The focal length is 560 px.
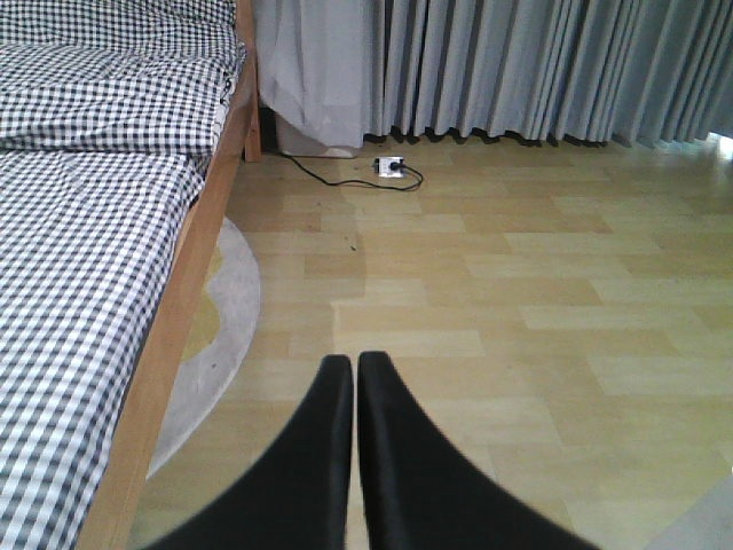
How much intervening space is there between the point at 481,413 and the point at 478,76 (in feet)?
5.023

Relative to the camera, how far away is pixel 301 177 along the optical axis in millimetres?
2196

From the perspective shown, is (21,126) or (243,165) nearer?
(21,126)

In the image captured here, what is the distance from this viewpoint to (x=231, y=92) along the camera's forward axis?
1.514 m

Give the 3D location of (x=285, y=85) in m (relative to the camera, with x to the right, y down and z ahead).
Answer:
(-0.255, -0.621, 2.127)

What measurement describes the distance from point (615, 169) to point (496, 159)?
1.568 ft

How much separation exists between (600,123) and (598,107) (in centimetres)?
7.3

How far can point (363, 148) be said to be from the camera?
2442 millimetres

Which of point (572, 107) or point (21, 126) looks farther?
point (572, 107)

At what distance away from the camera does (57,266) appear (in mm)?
820

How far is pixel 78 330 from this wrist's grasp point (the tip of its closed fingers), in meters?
0.696

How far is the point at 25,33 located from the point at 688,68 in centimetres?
240.5

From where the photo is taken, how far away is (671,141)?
2.547 meters

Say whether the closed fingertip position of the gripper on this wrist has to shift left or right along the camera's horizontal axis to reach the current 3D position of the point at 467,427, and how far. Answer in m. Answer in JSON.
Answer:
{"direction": "right", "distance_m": 0.245}

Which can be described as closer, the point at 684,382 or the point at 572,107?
the point at 684,382

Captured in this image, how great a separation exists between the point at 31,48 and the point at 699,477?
181.8 centimetres

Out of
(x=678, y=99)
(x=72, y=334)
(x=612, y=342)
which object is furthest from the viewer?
(x=678, y=99)

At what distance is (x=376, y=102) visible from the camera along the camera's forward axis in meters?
2.351

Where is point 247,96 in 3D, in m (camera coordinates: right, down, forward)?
(-0.360, -0.524, 1.931)

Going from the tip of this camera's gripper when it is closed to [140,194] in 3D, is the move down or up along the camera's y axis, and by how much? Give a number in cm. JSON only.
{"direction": "up", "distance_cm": 13.1}

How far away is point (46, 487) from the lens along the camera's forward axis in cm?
55.6

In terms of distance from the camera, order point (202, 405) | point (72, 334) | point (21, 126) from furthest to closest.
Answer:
point (202, 405), point (21, 126), point (72, 334)

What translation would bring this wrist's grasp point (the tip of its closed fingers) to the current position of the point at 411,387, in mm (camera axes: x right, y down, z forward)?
(134, 287, 1195)

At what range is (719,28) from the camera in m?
2.237

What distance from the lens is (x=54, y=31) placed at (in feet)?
5.289

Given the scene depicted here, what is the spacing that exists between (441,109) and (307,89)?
608 millimetres

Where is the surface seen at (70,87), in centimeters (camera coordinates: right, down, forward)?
(-59.5, -34.3, 119.9)
